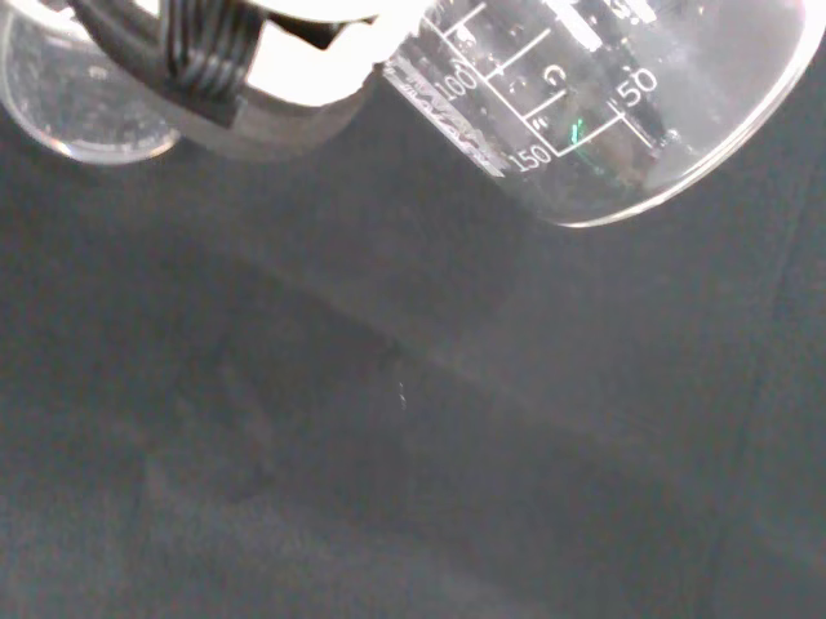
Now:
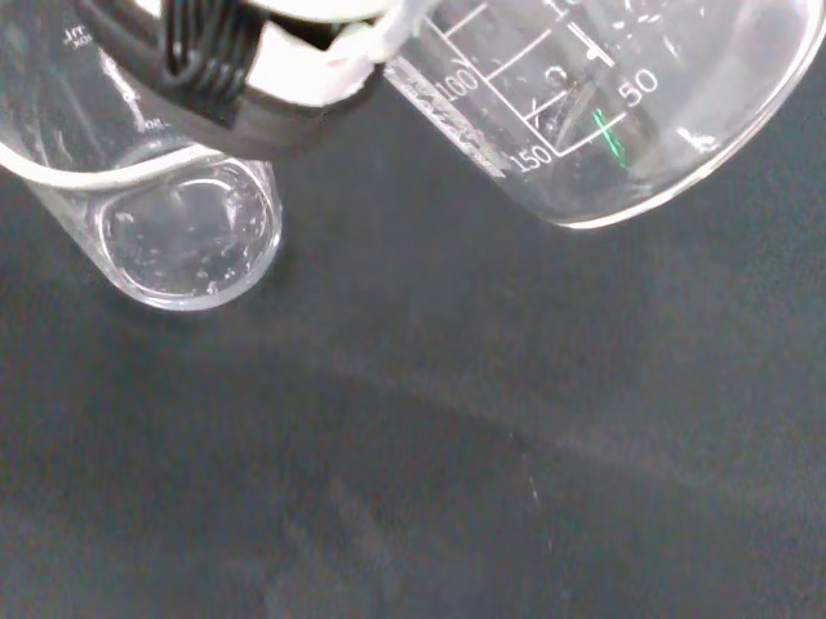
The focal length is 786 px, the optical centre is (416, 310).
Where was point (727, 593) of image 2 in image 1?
[536, 498]
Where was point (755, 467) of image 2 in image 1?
[575, 400]
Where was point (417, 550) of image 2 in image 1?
[295, 434]
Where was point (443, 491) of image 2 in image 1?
[325, 386]
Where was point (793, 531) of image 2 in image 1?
[592, 455]
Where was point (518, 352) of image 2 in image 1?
[409, 270]
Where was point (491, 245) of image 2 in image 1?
[401, 164]
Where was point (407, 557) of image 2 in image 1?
[284, 440]
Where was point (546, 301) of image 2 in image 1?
[441, 228]
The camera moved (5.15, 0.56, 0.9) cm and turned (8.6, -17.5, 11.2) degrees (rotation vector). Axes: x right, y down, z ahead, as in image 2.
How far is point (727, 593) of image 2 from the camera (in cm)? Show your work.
Match in image 1: (536, 498)
Lens distortion: small
With the camera's turn undone = (536, 498) rotated by (-8.6, 17.5, -11.2) degrees = (870, 600)
Disparity in x = 870 - 727 = 143 px
Pixels from centre = 870 - 416 = 454 px
Depth = (focal length * move right - pixels from centre * move ahead) / disparity = (786 * 5.15 - 454 * 0.9) / 143 = (4047.9 - 408.6) / 143 = 3639.3 / 143 = 25.4 cm
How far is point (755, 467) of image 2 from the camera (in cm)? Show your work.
Match in image 1: (575, 400)
Lens distortion: small
With the camera's turn undone = (575, 400) rotated by (-8.6, 17.5, -11.2) degrees = (889, 478)
Disparity in x = 889 - 755 = 134 px
Pixels from centre = 889 - 416 = 473 px
Depth = (focal length * move right - pixels from centre * move ahead) / disparity = (786 * 5.15 - 473 * 0.9) / 134 = (4047.9 - 425.7) / 134 = 3622.2 / 134 = 27.0 cm
